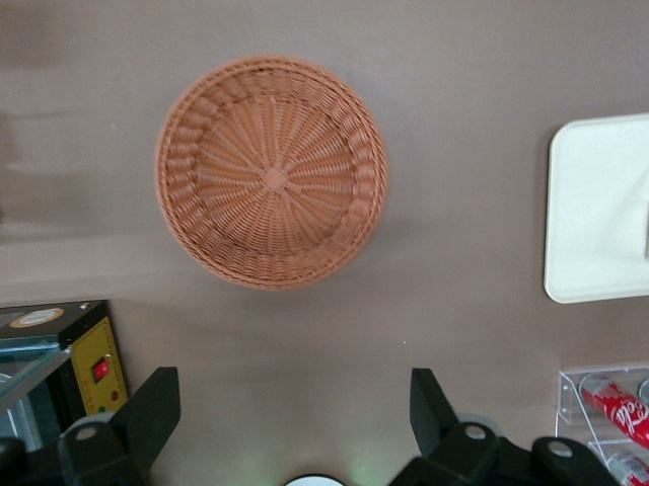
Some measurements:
Q: What distance is pixel (202,371) from the camera at, in inches? No need to be exact.
A: 25 inches
Q: i need the depth for pixel (474,124)
Answer in inches. No need to be exact.
A: 21 inches
Q: Could you work out the distance between pixel (247,384) and pixel (474,124), in inches? No need to be exact.
A: 20 inches
Q: How far off is pixel (75,238) from whoever took this picture, in inches? No need to be exact.
A: 22 inches
